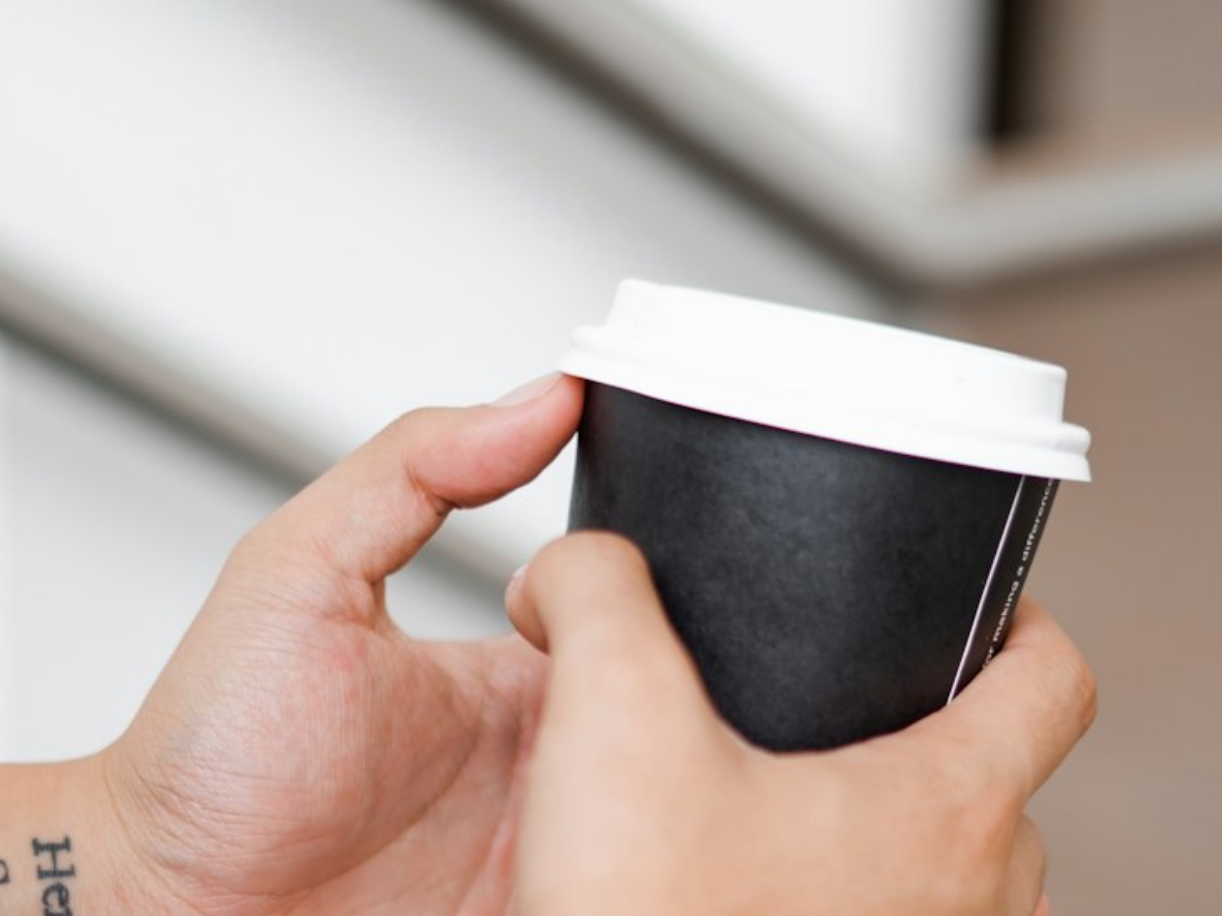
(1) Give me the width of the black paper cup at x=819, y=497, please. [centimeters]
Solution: 8.7 centimeters
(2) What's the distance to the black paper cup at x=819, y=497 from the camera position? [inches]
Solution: 22.6 inches
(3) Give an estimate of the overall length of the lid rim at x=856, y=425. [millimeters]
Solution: 90 millimeters
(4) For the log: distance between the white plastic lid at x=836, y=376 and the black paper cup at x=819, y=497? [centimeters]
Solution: 2.1 centimeters
